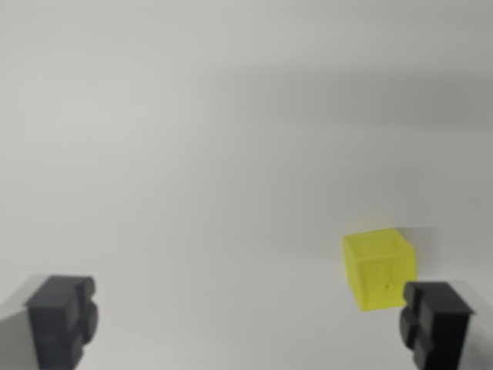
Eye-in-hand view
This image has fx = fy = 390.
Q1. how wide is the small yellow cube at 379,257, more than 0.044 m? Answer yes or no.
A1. Yes

